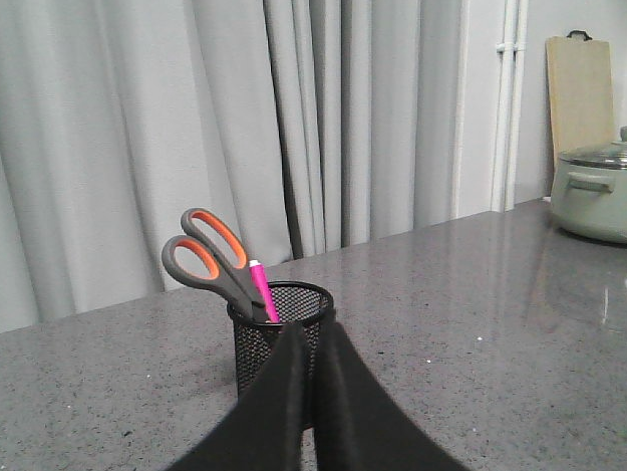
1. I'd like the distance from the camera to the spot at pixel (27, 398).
458mm
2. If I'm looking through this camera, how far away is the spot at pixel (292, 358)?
93mm
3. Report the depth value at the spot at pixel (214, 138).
652mm
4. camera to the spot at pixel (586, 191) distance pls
819mm
